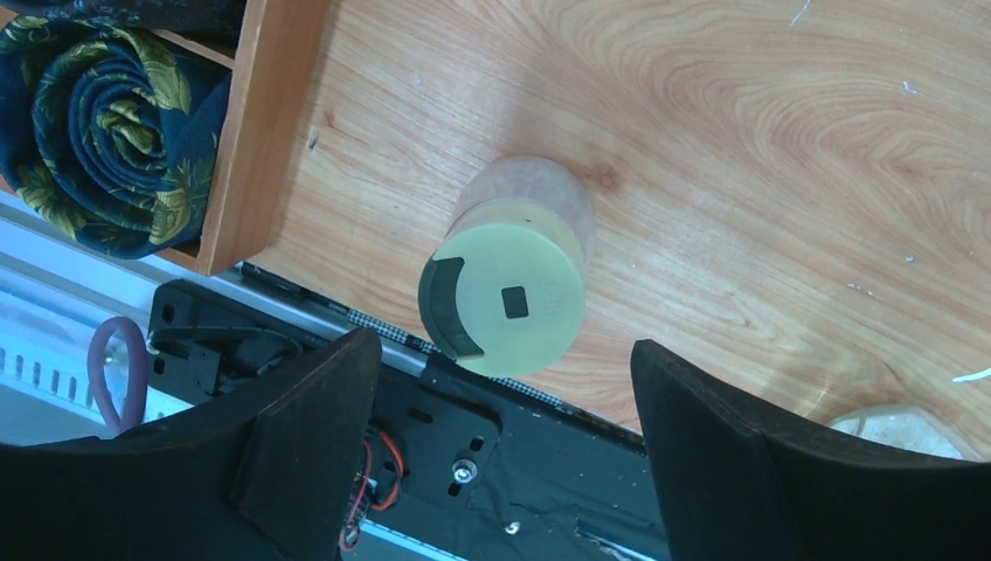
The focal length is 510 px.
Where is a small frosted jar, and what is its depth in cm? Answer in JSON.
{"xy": [503, 286], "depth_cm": 13.9}
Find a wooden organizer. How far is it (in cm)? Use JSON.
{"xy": [275, 129], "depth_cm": 21.8}
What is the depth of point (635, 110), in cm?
22.0
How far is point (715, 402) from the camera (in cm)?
9.4
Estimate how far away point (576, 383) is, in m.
0.268
